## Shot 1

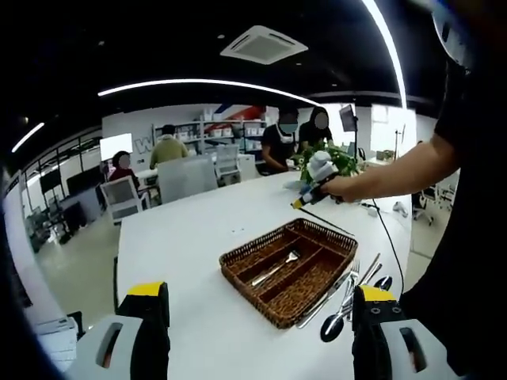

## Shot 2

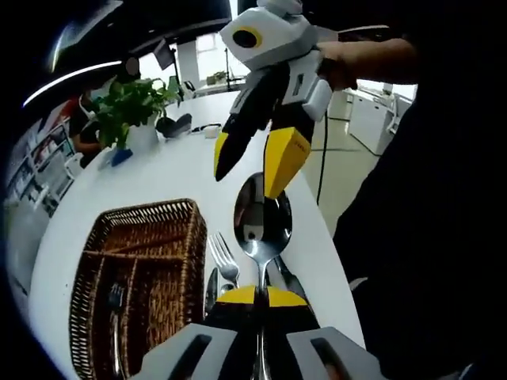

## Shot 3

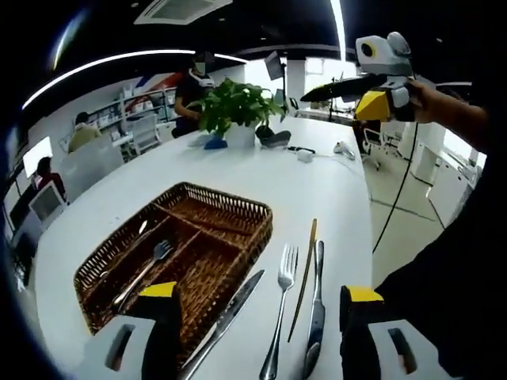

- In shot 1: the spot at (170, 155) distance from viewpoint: 2.0 meters
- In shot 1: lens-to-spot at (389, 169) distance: 0.3 meters
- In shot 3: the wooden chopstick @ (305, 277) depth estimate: 0.2 meters
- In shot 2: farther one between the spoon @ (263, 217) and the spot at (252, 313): The spoon @ (263, 217)
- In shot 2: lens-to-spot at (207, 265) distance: 0.2 meters
